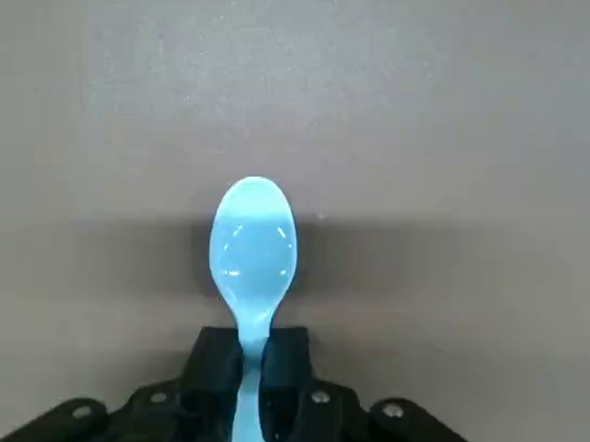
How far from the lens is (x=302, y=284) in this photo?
154 millimetres

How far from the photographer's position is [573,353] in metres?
0.16

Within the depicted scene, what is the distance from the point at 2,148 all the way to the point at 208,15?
0.09 meters

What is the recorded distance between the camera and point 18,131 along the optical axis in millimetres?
144

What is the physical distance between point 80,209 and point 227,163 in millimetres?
56

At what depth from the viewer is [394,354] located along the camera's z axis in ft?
0.52

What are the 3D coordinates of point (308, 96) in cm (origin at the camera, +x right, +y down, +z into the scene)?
(0.5, -4.3, 14.5)

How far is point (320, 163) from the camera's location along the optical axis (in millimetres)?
148

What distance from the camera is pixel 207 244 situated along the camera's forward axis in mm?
151

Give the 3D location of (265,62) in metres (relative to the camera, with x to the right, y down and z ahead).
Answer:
(-0.010, -0.055, 0.143)

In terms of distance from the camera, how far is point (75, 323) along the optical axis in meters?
0.15

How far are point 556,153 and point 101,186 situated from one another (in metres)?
0.16

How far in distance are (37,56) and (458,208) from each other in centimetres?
15.7

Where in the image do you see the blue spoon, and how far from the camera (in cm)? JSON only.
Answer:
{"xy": [254, 248], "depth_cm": 14.5}

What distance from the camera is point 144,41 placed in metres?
0.14
